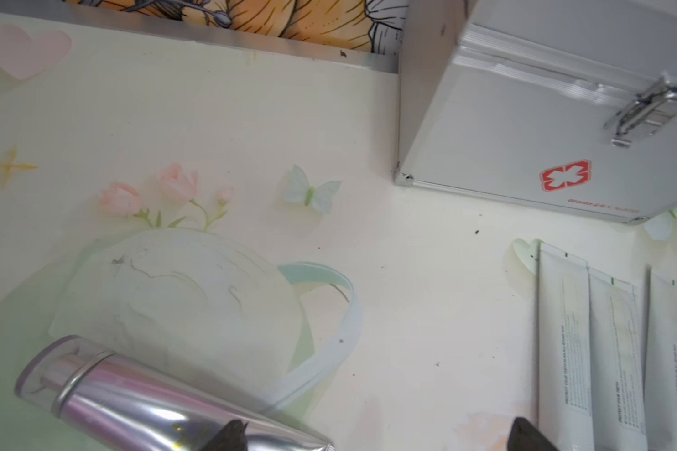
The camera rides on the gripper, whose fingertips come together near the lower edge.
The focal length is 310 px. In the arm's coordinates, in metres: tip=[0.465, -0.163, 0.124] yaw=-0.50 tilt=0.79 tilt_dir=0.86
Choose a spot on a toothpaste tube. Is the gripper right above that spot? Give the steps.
Toothpaste tube: pixel (156, 407)
Spot straight below the gripper: (348, 402)
Gap right in the picture ~ -0.103 m
Gap up in the picture ~ 0.002 m
Picture right, in the arm's axes = (cos(yaw), sin(yaw)) = (cos(-0.50), sin(-0.50)) = (0.878, -0.479)
Picture up, in the arm's axes = (-sin(yaw), cos(yaw)) = (0.479, 0.878)
Move = gap right * picture right + gap up * picture up = -0.103 * (0.878, -0.479) + 0.002 * (0.479, 0.878) = (-0.089, 0.051) m
New position = tip + move = (0.465, -0.163) + (-0.089, 0.051) = (0.376, -0.112) m
Length of the move = sqrt((-0.089)**2 + 0.051**2) = 0.103 m
Lined up (within 0.02 m)? 0.103 >= 0.02, so no
